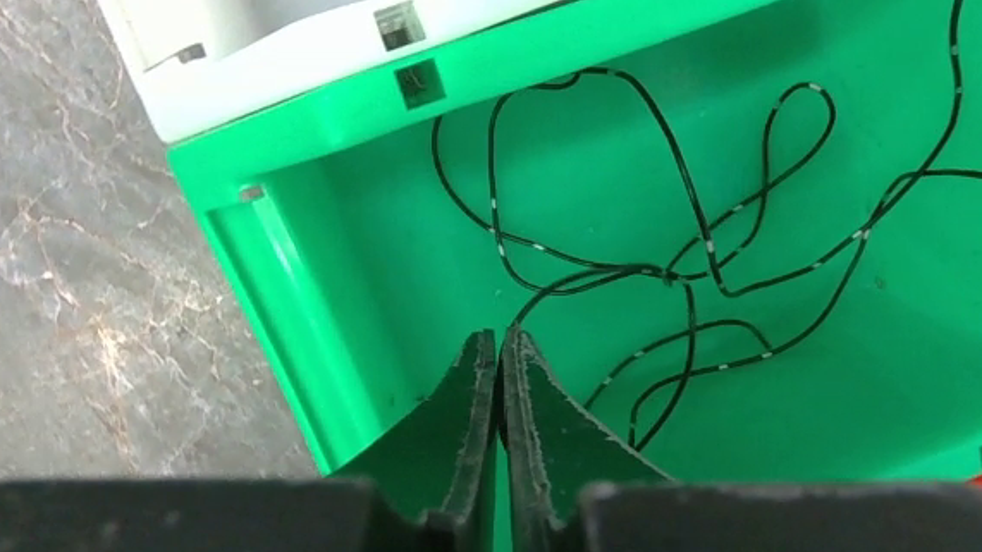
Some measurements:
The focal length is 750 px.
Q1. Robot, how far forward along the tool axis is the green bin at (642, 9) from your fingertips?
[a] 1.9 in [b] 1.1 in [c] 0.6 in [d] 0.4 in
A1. [b]

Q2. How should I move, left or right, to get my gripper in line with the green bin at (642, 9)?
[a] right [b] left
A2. [a]

